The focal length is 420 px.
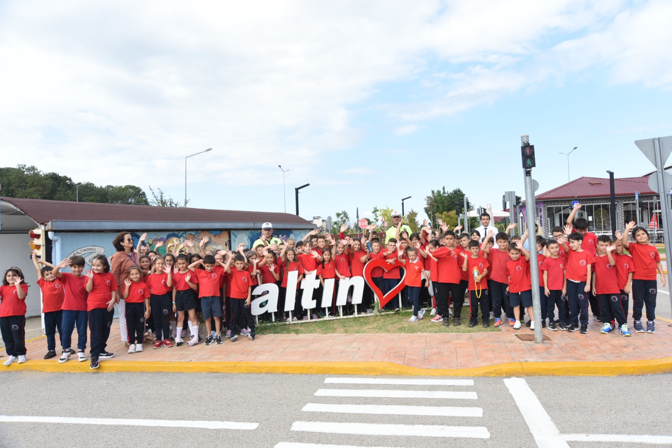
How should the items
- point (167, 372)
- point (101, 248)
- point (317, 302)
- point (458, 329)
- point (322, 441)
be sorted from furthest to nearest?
point (101, 248), point (317, 302), point (458, 329), point (167, 372), point (322, 441)

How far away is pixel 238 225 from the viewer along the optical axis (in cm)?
1603

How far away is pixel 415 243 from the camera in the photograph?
9.15 metres

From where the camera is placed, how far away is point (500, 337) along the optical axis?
22.9 ft

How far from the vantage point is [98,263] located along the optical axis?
6.75 m

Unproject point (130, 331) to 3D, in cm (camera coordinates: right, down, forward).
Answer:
(-356, 187, 734)

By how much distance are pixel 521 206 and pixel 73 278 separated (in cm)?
4614

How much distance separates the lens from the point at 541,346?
6.33 meters

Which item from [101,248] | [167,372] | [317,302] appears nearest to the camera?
[167,372]

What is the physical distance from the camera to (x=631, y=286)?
6.92 metres

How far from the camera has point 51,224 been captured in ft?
31.4

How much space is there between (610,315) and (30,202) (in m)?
12.3

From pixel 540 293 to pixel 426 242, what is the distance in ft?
8.47

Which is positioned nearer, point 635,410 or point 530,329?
point 635,410

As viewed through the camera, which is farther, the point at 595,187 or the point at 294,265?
the point at 595,187

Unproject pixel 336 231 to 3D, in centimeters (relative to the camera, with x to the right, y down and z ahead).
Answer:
(6, 67, 3978)

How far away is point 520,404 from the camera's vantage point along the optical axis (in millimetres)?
4551

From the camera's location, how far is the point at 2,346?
8.52 metres

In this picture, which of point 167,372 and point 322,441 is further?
point 167,372

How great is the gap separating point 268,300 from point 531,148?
5.57 meters

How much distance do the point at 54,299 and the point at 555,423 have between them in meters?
7.41

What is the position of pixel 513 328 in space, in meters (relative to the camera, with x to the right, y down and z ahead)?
(3.15, 1.85, 7.54)

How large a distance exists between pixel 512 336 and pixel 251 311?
15.3ft
